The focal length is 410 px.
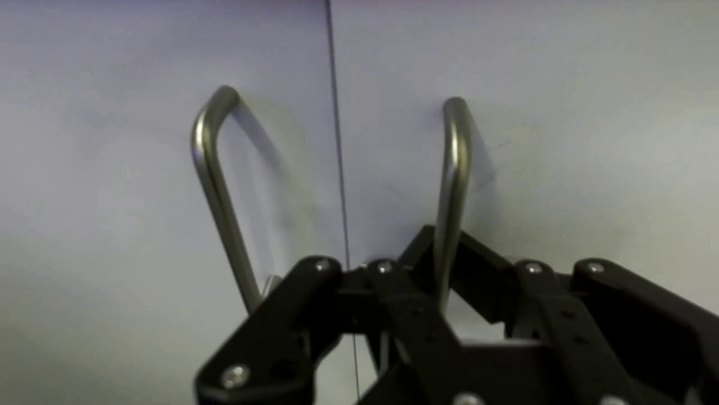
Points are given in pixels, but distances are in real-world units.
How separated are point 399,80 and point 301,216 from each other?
0.266 ft

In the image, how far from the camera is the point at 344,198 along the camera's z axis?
0.606 ft

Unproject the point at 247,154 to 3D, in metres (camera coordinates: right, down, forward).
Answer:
(-0.049, -0.021, 0.177)

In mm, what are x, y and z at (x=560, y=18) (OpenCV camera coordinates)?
(60, -56, 125)

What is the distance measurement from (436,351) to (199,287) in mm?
204

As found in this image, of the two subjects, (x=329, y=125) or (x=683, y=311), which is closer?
(x=683, y=311)

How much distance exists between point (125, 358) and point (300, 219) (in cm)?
24.1

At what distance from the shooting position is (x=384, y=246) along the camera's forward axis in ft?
0.653

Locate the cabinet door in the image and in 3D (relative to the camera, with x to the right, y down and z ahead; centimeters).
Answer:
[595, 169], at (9.2, -1.4, 16.2)

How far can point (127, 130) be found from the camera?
17.8 centimetres

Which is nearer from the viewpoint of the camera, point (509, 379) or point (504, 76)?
point (509, 379)

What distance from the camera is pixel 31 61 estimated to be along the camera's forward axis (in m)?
0.163

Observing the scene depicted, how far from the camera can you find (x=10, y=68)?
16.6 centimetres

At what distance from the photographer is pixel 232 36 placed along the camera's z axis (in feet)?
0.482

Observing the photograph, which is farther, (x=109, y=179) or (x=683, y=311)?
(x=109, y=179)

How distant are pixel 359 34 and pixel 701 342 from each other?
127mm

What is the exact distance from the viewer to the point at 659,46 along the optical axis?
5.16 inches

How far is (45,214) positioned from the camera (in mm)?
222
